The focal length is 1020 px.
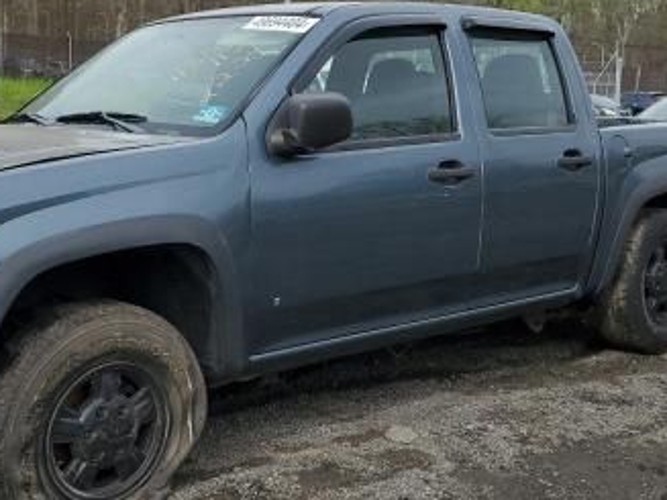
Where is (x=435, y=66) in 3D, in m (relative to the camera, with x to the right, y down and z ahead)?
(0.44, -0.79, 4.46)

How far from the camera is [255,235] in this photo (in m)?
3.59

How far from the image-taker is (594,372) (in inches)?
213

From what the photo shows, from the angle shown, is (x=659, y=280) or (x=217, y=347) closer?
(x=217, y=347)

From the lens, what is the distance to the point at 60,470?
3220 mm

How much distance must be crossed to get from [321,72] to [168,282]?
1.02m

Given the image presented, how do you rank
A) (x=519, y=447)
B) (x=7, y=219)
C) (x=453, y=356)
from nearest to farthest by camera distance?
(x=7, y=219), (x=519, y=447), (x=453, y=356)

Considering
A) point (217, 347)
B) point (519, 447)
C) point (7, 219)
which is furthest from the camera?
point (519, 447)

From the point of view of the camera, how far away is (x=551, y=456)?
166 inches

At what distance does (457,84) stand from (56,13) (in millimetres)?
52953

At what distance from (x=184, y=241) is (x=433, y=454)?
1.43 meters

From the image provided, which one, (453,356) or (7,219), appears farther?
(453,356)

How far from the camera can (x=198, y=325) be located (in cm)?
363

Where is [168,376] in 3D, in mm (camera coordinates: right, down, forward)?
(-555, 424, 3388)

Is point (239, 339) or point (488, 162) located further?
point (488, 162)

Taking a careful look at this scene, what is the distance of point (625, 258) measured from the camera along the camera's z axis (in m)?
5.49

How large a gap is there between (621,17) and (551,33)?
264 ft

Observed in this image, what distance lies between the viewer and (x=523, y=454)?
4209mm

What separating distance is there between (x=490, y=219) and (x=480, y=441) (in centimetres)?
95

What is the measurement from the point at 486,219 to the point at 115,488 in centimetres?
200

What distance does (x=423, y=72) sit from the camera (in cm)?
441

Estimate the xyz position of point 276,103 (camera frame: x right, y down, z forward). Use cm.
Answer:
(-21, -54, 372)

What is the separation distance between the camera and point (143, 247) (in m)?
3.36
